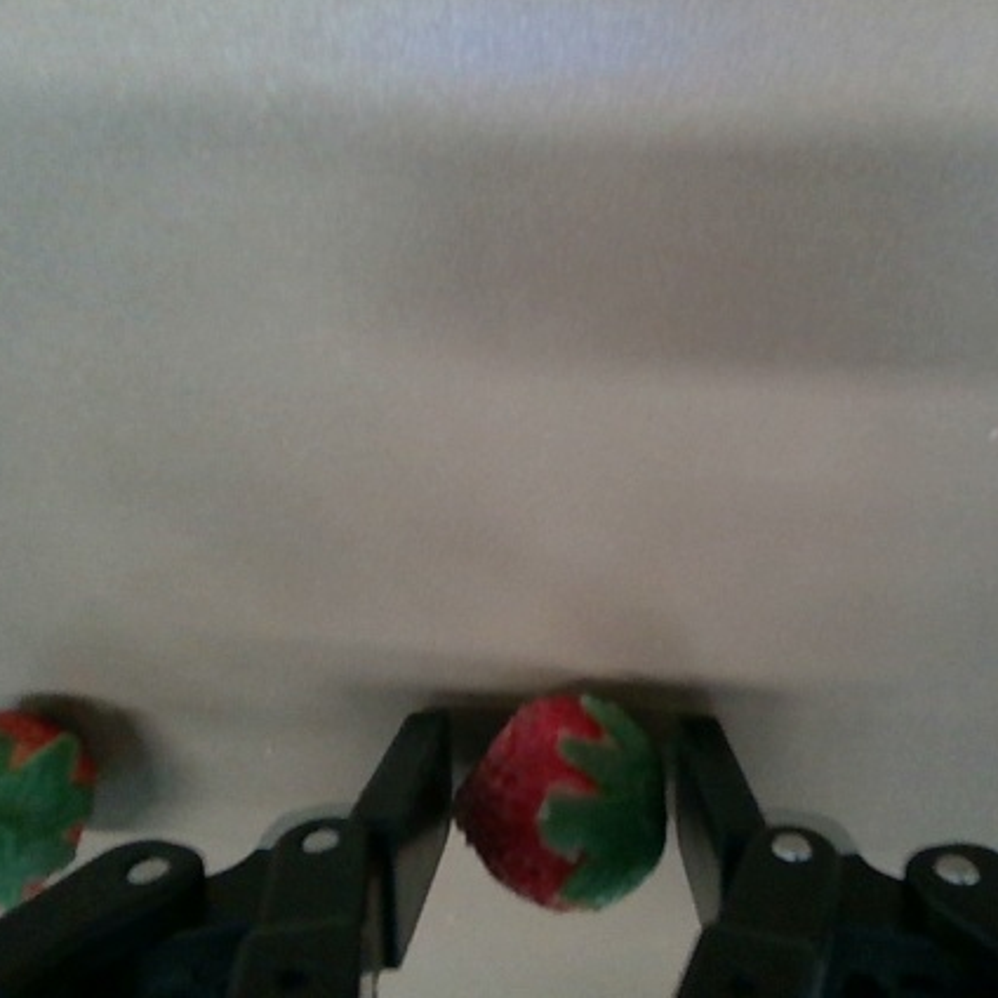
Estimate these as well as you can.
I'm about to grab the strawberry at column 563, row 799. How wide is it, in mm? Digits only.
30
